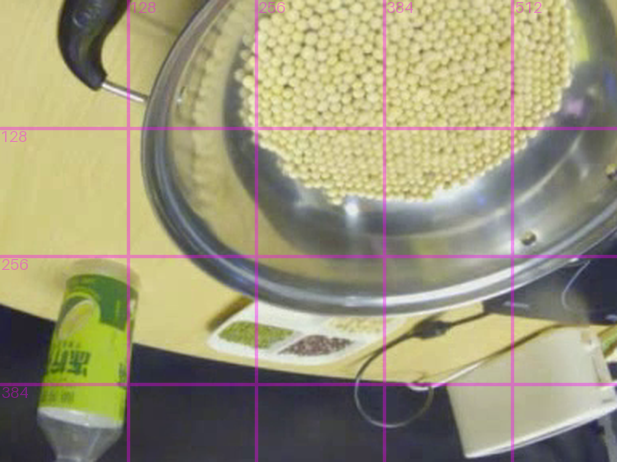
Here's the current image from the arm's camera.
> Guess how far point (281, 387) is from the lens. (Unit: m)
0.731 meters
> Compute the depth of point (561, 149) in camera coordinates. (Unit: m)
0.274 meters
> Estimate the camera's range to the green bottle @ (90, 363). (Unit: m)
0.354 meters
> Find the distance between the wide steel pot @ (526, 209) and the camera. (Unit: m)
0.293 meters
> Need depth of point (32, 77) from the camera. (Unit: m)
0.244 meters
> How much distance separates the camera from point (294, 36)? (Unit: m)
0.212 meters
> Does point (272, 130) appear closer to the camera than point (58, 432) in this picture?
yes
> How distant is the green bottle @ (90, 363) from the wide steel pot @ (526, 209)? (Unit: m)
0.319 meters
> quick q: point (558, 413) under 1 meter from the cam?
yes
